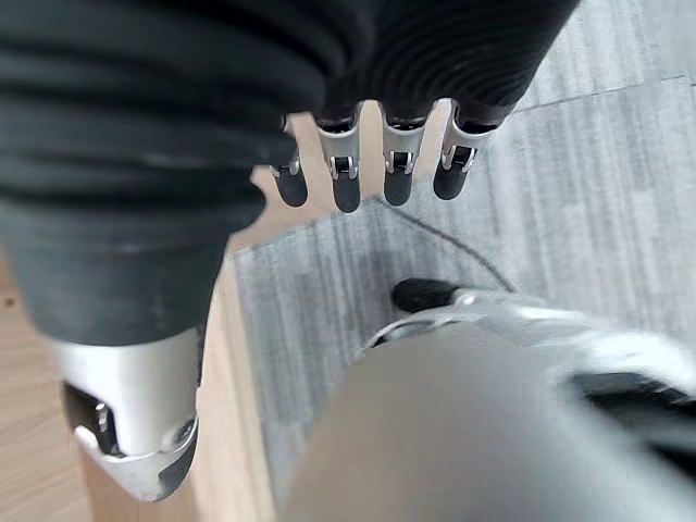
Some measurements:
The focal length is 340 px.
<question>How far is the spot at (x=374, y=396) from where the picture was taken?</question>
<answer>~0.140 metres.</answer>
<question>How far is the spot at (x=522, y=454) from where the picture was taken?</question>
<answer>~0.095 metres.</answer>
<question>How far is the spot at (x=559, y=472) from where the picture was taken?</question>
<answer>~0.089 metres.</answer>
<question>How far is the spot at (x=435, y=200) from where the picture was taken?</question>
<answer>~0.559 metres.</answer>
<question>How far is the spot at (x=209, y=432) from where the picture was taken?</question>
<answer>~0.567 metres.</answer>
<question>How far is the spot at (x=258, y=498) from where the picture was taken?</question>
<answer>~0.573 metres.</answer>
